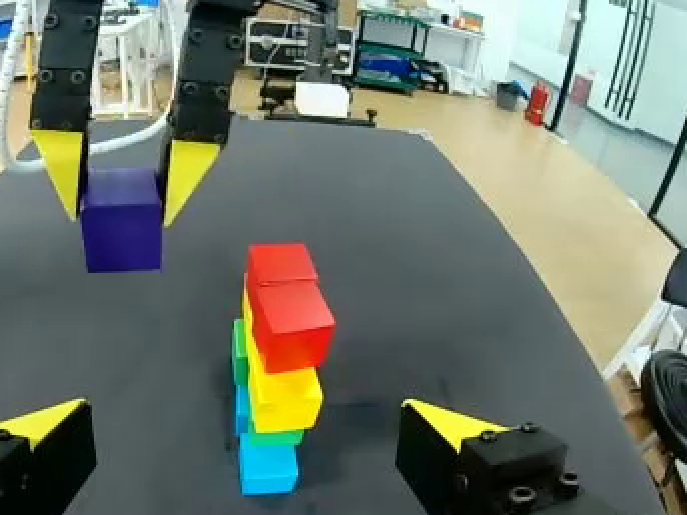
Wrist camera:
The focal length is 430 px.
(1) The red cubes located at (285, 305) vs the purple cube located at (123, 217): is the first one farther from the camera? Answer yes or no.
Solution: Yes.
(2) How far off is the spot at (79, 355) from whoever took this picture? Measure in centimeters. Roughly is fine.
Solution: 26
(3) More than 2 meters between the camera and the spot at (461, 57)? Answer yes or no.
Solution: Yes.
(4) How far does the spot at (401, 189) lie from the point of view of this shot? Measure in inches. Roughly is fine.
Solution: 22
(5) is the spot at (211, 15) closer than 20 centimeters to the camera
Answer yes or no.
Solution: Yes.
